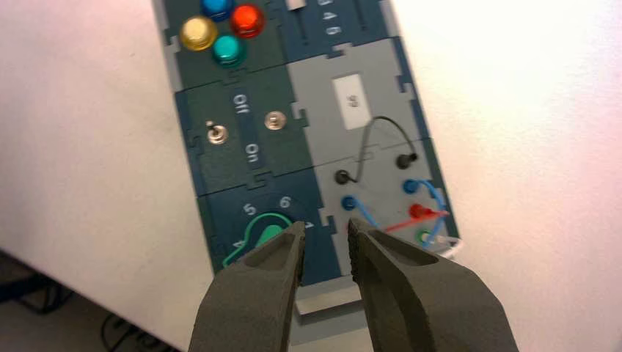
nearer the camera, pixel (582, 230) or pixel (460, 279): Pixel (460, 279)
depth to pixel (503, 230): 36.0 cm
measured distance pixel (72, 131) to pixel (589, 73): 63.3 cm
